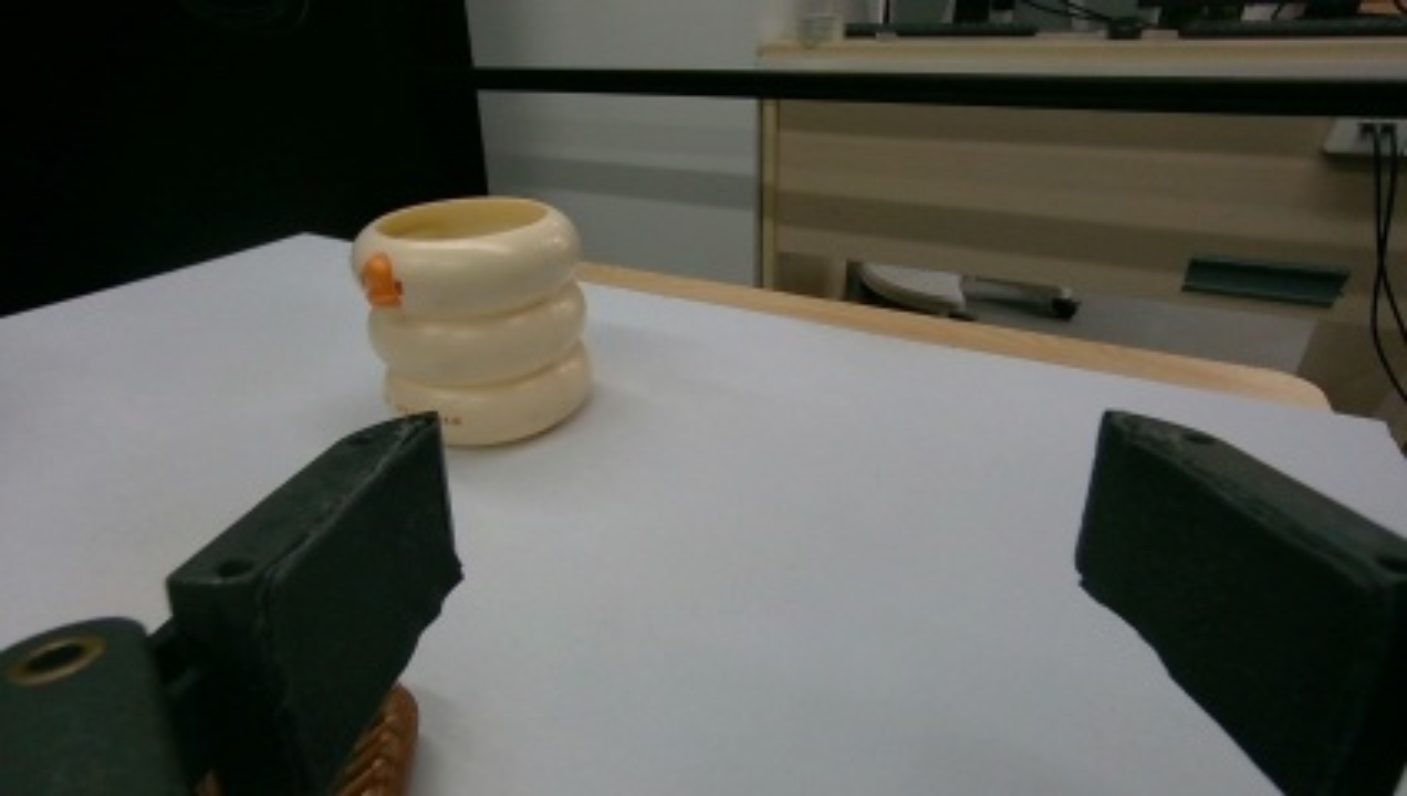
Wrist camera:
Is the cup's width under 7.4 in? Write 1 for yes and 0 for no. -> 1
